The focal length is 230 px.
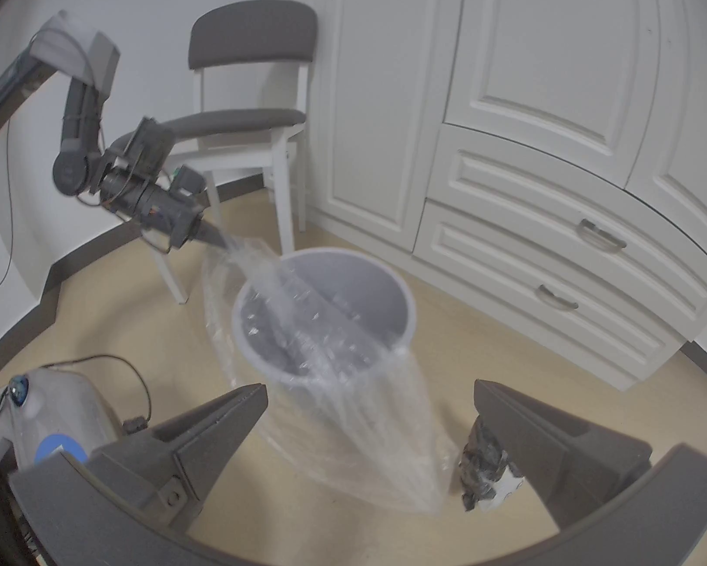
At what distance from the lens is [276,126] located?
1.006 ft

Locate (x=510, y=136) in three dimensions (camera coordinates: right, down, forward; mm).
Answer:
(304, -285, 330)

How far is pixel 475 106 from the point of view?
342 millimetres

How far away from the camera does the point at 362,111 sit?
1.665ft

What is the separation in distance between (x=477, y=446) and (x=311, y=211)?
877 millimetres

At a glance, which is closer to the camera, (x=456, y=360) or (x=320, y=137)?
(x=456, y=360)

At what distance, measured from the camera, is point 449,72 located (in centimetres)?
33.2

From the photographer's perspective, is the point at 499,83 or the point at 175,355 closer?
the point at 499,83

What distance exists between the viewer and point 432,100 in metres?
0.39

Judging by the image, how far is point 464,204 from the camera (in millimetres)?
465

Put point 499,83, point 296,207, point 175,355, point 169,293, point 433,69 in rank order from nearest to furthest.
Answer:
1. point 499,83
2. point 433,69
3. point 175,355
4. point 169,293
5. point 296,207

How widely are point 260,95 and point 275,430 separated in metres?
1.10

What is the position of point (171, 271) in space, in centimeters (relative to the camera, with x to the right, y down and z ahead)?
(-47.0, -2.5, 49.1)

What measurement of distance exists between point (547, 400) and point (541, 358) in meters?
0.12

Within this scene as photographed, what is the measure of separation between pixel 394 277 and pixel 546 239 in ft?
1.17

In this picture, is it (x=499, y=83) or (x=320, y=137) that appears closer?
(x=499, y=83)

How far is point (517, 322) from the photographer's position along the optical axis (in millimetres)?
527

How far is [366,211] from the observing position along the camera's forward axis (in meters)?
0.69

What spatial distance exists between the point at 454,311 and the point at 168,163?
741 mm

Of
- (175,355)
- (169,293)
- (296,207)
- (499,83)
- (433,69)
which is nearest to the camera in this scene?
(499,83)

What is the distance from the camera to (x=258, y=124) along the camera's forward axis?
29.4 centimetres

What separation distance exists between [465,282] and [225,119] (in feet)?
2.15

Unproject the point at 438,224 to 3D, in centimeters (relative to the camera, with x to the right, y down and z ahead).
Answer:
(21.9, -15.0, 54.6)
